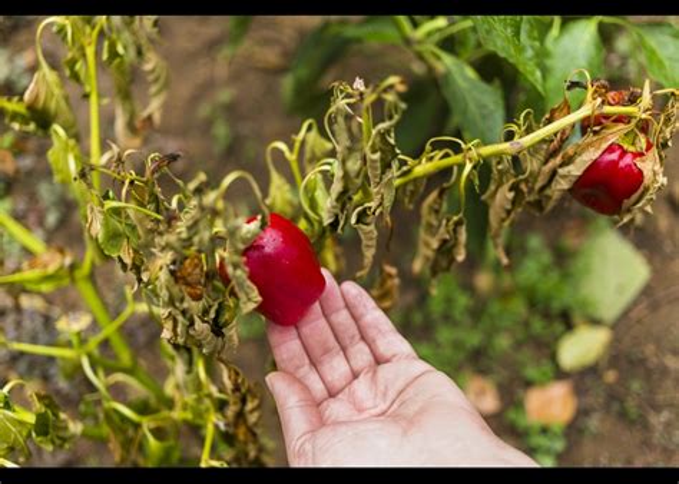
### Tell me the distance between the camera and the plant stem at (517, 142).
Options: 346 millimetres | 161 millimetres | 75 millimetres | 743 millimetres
743 millimetres

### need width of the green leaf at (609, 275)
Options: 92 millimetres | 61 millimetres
61 millimetres

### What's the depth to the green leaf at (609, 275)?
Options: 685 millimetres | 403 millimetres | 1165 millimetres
1165 millimetres

